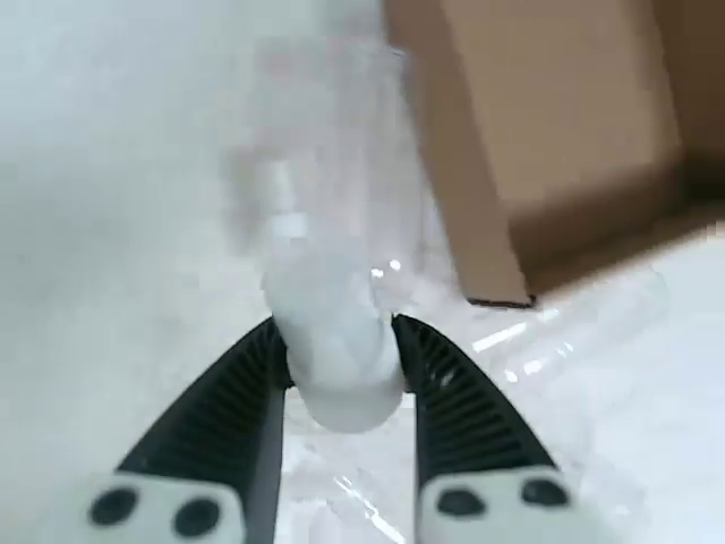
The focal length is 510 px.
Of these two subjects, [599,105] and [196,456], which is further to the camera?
[599,105]

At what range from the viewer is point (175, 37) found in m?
0.210

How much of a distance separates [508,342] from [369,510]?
0.098m

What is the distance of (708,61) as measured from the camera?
252 mm

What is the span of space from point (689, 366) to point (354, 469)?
19.1cm

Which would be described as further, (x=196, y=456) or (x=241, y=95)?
(x=241, y=95)

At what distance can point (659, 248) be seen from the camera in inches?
9.09

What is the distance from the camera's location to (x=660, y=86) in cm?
27.7

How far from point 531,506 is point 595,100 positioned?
24.5 centimetres

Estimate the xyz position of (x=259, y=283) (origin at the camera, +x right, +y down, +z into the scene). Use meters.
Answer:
(-0.047, 0.005, 0.213)

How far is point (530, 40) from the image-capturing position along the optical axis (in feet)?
0.839

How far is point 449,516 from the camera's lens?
0.240 feet

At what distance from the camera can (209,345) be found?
0.205 m

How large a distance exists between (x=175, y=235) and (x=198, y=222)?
0.034 feet

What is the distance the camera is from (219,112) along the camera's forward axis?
213 mm

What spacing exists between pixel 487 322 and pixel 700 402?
13.5 cm

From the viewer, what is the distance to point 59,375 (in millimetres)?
189

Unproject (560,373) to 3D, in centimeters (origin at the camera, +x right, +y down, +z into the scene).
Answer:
(9.2, 5.0, 25.1)

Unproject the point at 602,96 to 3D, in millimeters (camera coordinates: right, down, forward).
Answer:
(119, -91, 267)

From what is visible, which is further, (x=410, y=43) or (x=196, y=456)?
(x=410, y=43)

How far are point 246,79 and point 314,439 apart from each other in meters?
0.154
